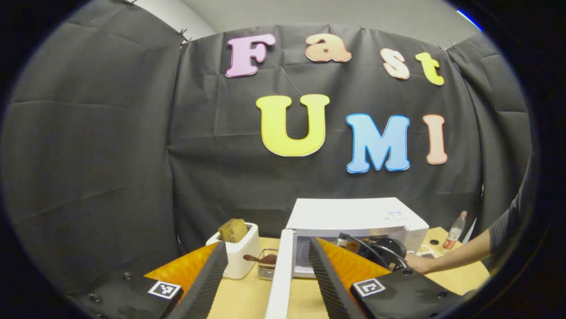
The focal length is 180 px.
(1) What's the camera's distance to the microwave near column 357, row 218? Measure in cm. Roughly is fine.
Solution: about 49 cm
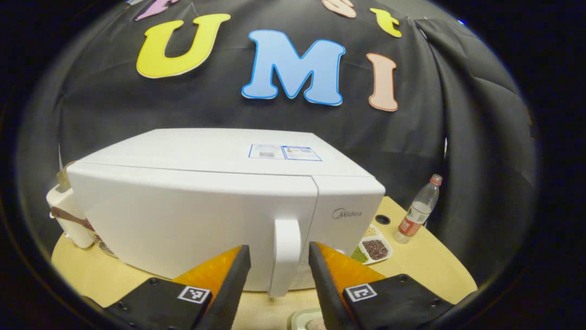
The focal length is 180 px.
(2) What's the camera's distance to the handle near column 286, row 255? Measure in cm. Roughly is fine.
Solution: about 13 cm
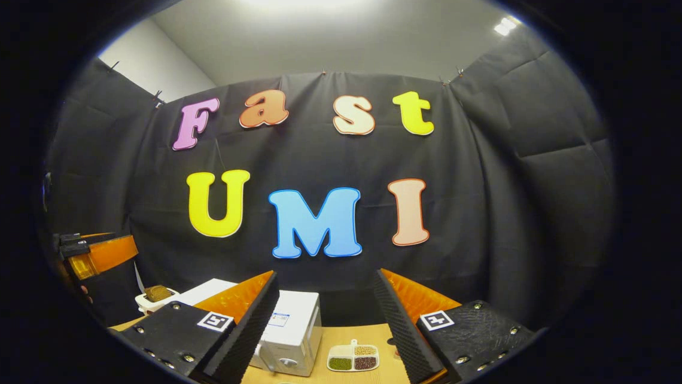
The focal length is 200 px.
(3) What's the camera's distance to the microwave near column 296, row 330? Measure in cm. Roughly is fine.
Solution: about 31 cm
